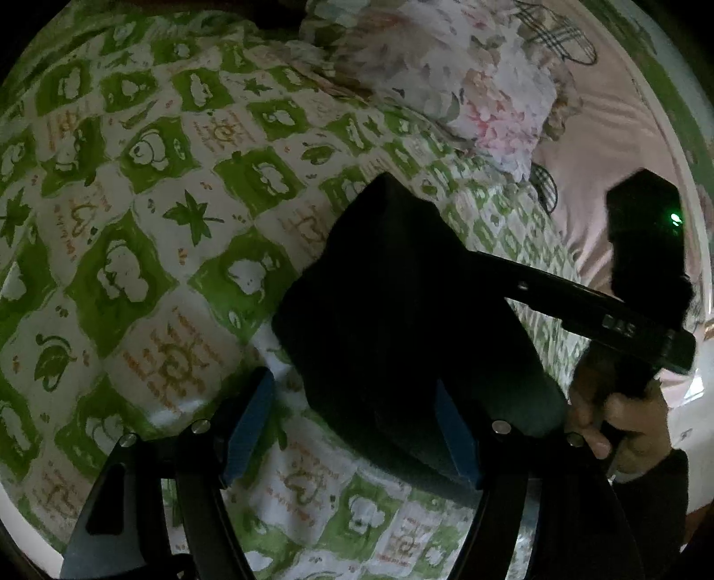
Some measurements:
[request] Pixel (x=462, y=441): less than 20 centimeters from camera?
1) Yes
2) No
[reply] 1) Yes
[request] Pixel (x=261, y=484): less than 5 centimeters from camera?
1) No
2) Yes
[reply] 1) No
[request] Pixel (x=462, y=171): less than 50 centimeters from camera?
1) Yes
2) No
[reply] 1) Yes
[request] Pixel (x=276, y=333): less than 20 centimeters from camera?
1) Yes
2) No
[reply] 1) Yes
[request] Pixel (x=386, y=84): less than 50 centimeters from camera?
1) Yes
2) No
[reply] 1) Yes
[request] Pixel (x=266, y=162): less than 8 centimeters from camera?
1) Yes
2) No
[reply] 2) No
